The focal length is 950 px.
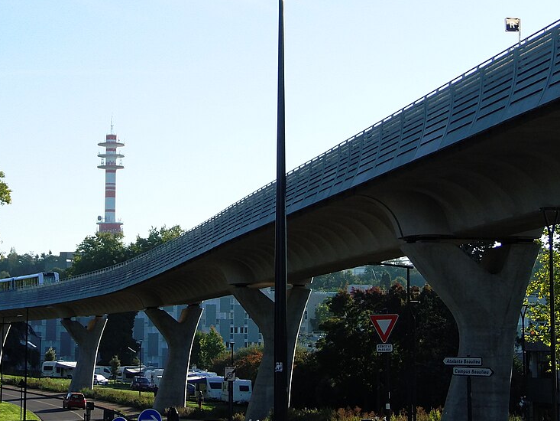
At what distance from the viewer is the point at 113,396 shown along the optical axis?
7922cm

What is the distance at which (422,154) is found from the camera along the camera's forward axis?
91.5ft

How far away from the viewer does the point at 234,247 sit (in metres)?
49.1

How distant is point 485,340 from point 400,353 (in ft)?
96.4

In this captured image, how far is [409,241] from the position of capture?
33.9 meters

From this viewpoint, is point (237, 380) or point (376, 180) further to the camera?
point (237, 380)

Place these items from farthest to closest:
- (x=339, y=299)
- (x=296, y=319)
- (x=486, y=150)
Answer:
1. (x=339, y=299)
2. (x=296, y=319)
3. (x=486, y=150)

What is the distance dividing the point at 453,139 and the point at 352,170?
7352mm

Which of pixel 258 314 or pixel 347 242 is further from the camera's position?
pixel 258 314

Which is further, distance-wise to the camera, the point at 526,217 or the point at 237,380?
the point at 237,380

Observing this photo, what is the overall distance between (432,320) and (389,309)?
13.8ft

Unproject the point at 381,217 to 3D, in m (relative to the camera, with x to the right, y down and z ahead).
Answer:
(3.97, 0.28, 37.13)

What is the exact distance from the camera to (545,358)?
7478 centimetres

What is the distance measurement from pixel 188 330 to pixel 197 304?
3.62 m

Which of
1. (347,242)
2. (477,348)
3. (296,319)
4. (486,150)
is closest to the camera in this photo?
(486,150)

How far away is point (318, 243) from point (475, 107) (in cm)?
2034

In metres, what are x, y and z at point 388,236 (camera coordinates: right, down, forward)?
(4.34, 1.05, 38.07)

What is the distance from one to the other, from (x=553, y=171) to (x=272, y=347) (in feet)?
98.2

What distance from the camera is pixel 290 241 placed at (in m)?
47.1

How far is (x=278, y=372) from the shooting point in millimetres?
16713

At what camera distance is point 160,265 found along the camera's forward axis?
61741 millimetres

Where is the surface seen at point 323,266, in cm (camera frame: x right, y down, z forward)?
(210, 271, 4593)

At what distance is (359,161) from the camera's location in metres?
32.9
